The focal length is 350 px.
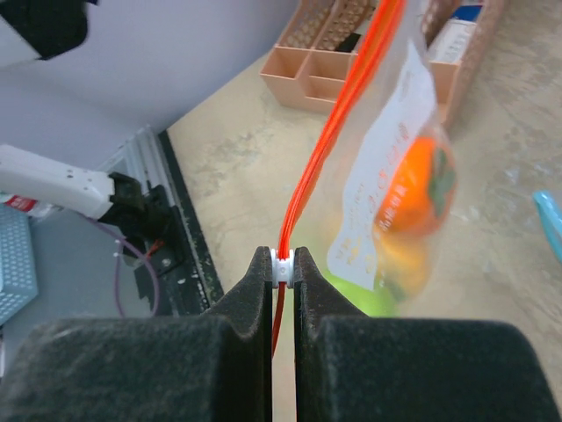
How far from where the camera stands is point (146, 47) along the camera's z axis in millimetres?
691

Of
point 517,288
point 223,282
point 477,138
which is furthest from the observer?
point 223,282

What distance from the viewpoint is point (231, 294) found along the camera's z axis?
92 millimetres

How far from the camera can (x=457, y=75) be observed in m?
0.465

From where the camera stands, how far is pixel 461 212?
476 mm

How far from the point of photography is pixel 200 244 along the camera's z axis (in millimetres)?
646

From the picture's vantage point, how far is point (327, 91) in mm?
605

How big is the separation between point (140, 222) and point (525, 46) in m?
0.692

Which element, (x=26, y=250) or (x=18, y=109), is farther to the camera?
(x=26, y=250)

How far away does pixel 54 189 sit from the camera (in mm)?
494

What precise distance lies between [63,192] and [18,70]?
0.313 metres

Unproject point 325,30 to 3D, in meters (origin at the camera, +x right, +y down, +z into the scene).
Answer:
(0.080, -0.382, 0.707)

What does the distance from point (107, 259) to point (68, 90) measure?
0.356 meters

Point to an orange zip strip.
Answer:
(321, 148)

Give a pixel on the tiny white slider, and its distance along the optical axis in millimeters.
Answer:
[282,270], 124 millimeters

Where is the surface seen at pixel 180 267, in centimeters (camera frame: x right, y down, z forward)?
(-19.7, 9.6, 63.7)

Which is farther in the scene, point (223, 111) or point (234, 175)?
point (223, 111)

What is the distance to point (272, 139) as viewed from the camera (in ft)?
2.193

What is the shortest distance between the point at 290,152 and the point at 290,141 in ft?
0.083
